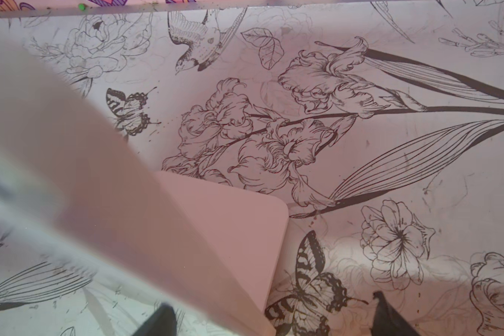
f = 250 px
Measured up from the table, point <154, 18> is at 0.0 centimetres.
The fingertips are 11.6 centimetres off the table.
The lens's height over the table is 22.1 centimetres.
